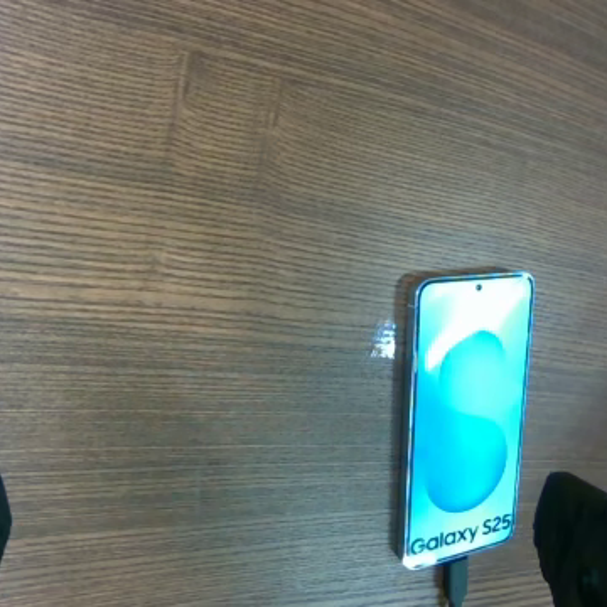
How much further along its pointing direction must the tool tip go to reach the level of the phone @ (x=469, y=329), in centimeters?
It's 15.6 cm.
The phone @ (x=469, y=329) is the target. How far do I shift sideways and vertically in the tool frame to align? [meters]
Move 0.090 m right and 0.052 m down.
